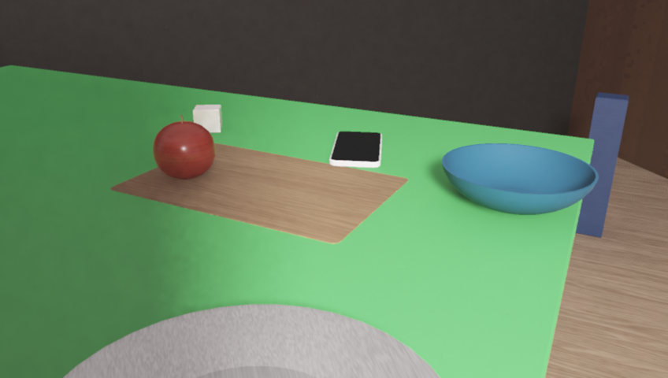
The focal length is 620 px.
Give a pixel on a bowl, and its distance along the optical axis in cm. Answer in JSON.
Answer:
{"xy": [518, 176], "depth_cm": 78.9}

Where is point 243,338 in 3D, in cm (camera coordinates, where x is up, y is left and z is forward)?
(-11.1, 6.8, 45.9)

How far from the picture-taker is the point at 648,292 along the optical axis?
212.9 centimetres

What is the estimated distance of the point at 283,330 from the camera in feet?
1.528

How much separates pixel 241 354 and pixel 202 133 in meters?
0.385

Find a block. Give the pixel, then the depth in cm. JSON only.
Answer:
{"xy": [209, 117], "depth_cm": 97.5}

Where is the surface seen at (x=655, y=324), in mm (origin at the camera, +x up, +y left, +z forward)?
(-428, -1016, 1952)

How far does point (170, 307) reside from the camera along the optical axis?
0.517 metres

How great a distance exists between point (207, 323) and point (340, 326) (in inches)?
3.97

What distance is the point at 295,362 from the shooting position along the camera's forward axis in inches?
17.42

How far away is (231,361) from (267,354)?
26 mm

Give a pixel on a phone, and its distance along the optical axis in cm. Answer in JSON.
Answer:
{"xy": [357, 150], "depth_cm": 88.8}

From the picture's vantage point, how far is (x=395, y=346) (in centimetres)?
44.0

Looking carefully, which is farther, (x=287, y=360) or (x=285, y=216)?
(x=285, y=216)

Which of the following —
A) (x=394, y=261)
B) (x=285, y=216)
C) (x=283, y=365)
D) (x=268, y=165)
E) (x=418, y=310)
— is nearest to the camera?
(x=283, y=365)

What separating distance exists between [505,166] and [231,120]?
47.9 cm

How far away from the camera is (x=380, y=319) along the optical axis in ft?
1.658

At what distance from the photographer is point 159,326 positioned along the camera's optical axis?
45.8 cm

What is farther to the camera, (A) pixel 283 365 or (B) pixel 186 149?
(B) pixel 186 149

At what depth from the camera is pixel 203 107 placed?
3.228 feet
